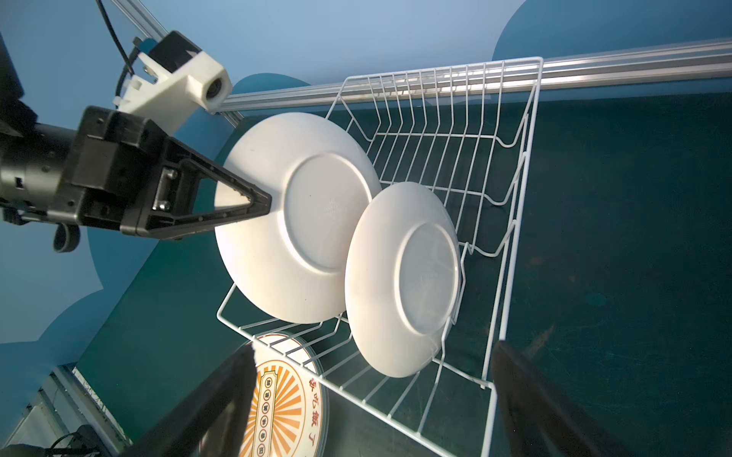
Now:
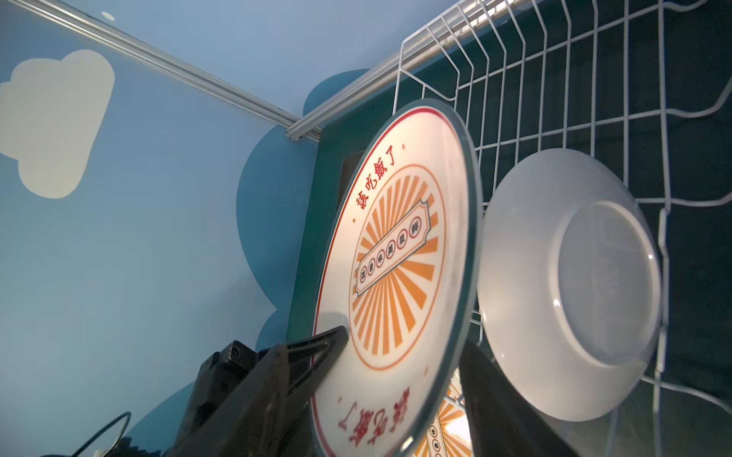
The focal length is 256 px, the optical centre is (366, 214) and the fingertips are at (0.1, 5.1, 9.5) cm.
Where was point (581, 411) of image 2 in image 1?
[392, 367]
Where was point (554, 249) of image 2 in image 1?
[403, 242]
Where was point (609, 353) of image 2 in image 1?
[418, 324]
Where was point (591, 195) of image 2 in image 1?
[432, 218]
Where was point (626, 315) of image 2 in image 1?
[434, 306]
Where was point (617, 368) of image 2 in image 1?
[421, 338]
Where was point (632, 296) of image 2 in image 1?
[440, 293]
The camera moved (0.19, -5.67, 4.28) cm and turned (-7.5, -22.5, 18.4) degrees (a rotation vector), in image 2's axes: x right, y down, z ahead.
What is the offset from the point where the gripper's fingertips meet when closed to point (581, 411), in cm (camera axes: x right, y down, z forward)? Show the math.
Match in image 1: (392, 367)
Lens distortion: small
With the camera's turn undone = (392, 367) rotated by (7.5, 22.5, -18.4) degrees = (546, 311)
Disparity in y = 311 − 411 = -100 px
Pixels from centre = 311 − 214 = 97 px
Depth = (focal length × move down − pixels from centre × move ahead) ÷ disparity = (256 × (-5.67) − 97 × 4.28) ÷ (-100) = (-1451.52 − 415.16) ÷ (-100) = -1866.68 ÷ (-100) = 18.7 cm
Right of the camera ≈ 15.7 cm
Down from the camera ≈ 13.5 cm
From the fingertips = (right, down, depth) − fingertips = (15.7, 13.5, 18.7) − (0.1, 5.1, 9.5) = (15.6, 8.4, 9.2) cm
Between the fingers? no
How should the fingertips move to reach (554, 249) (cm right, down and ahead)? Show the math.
Match in image 1: (403, 242)
Lens distortion: small
With the camera's turn undone = (403, 242) rotated by (7.5, 22.5, -18.4) degrees = (519, 177)
Disparity in y = 177 − 249 = -72 px
Pixels from centre = 177 − 214 = -37 px
Depth = (focal length × move down − pixels from centre × move ahead) ÷ disparity = (256 × (-5.67) − (-37) × 4.28) ÷ (-72) = (-1451.52 − (-158.36)) ÷ (-72) = -1293.16 ÷ (-72) = 18.0 cm
Right of the camera ≈ 13.3 cm
Down from the camera ≈ 2.3 cm
From the fingertips = (right, down, depth) − fingertips = (13.3, 2.3, 18.0) − (0.1, 5.1, 9.5) = (13.2, -2.8, 8.5) cm
Between the fingers? no
